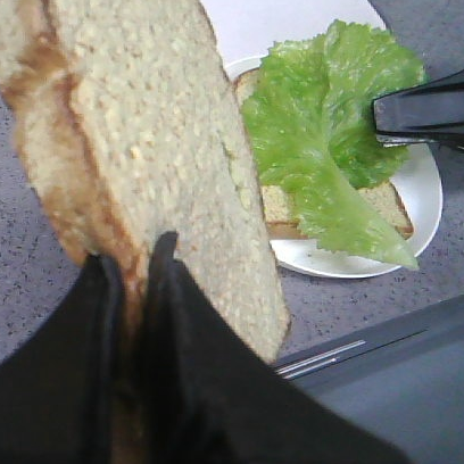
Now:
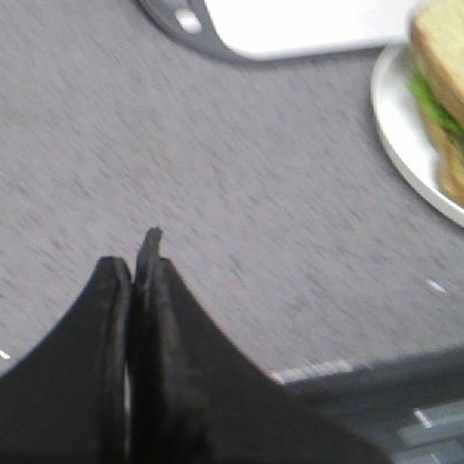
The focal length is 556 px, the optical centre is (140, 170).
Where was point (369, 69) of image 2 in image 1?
hidden
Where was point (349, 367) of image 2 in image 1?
hidden
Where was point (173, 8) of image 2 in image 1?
hidden
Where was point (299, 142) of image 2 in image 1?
hidden
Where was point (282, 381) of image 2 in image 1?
hidden
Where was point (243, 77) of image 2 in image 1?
hidden
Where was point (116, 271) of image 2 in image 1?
on the gripper
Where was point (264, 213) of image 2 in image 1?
hidden
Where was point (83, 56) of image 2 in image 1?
out of view
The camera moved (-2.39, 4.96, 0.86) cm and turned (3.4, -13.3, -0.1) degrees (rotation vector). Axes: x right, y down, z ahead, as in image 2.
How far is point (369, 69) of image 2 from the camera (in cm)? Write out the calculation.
Same point in image 1: hidden, so can't triangulate
Estimated depth ≈ 39.8 cm
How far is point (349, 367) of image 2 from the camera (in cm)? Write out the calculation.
Same point in image 1: hidden, so can't triangulate
Estimated depth ≈ 27.0 cm
